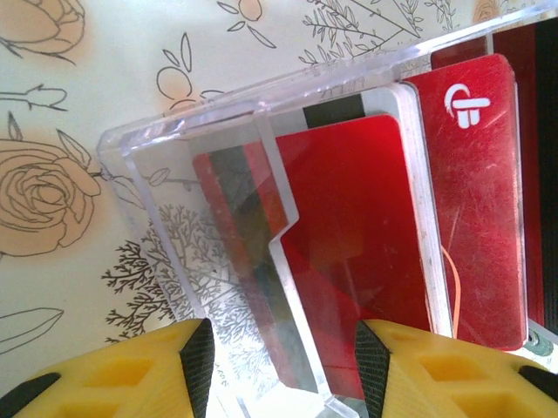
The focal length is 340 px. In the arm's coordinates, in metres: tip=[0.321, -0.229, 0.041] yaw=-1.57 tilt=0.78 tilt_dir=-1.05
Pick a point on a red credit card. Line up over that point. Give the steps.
Red credit card: pixel (467, 97)
Where the gripper would land: (239, 308)
Offset right in the picture ≈ 0.032 m
Offset up in the picture ≈ 0.062 m
Picture right, in the arm's axes = (cos(yaw), sin(yaw)) = (cos(-1.57), sin(-1.57)) = (0.001, -1.000)
Picture up, in the arm's axes = (-sin(yaw), cos(yaw)) = (1.000, 0.001)
Move = offset right × picture right + offset up × picture up = 0.032 × (0.001, -1.000) + 0.062 × (1.000, 0.001) = (0.062, -0.032) m
New position = tip + move = (0.321, -0.229) + (0.062, -0.032) = (0.383, -0.261) m
Length of the move = √(0.062² + (-0.032)²) = 0.070 m
Lined up already (within 0.02 m)? 0.070 ≥ 0.02, so no
